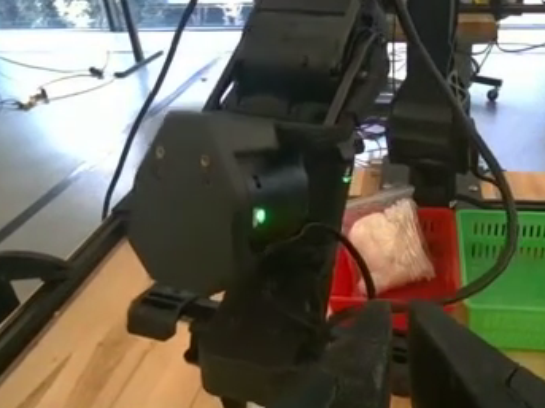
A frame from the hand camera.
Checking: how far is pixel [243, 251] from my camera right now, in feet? approximately 0.7 feet
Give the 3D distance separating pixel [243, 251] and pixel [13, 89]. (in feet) approximately 15.0 feet
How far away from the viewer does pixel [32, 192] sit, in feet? approximately 9.4 feet
